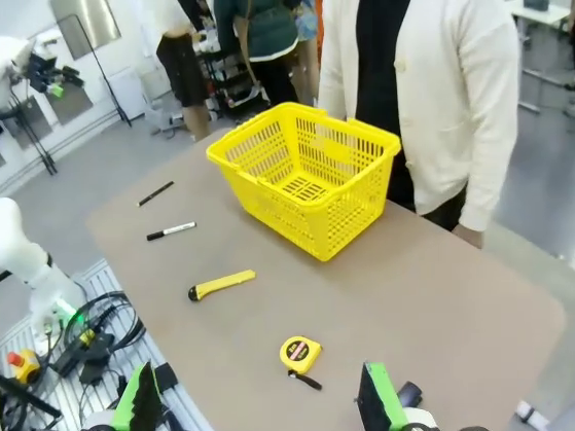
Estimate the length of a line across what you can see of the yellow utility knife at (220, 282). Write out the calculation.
Real size ≈ 14.1 cm
Edges: (188, 296), (251, 270)
Size in the image = √((251 − 188)² + (296 − 270)²) = 68 px
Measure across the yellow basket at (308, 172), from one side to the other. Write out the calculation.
Real size ≈ 27.5 cm
Edges: (266, 223), (335, 120)
Size in the image = √((335 − 266)² + (223 − 120)²) = 124 px
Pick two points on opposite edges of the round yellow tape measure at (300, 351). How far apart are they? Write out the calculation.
Real size ≈ 7.4 cm
Edges: (300, 336), (300, 380)
Size in the image = 380 − 336 = 44 px
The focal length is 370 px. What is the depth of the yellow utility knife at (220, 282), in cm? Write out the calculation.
Depth = focal length × real size ÷ size in the image = 370 × 14.1 ÷ 68 = 76.7 cm
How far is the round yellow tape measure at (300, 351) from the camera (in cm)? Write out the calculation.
Depth = focal length × real size ÷ size in the image = 370 × 7.4 ÷ 44 = 62.2 cm
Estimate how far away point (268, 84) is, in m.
2.244
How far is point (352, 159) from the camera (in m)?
0.779
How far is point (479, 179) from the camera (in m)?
0.618
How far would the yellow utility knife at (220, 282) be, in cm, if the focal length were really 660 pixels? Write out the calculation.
Depth = focal length × real size ÷ size in the image = 660 × 14.1 ÷ 68 = 136.9 cm
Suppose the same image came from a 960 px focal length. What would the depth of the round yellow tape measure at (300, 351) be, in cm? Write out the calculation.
Depth = focal length × real size ÷ size in the image = 960 × 7.4 ÷ 44 = 161.5 cm
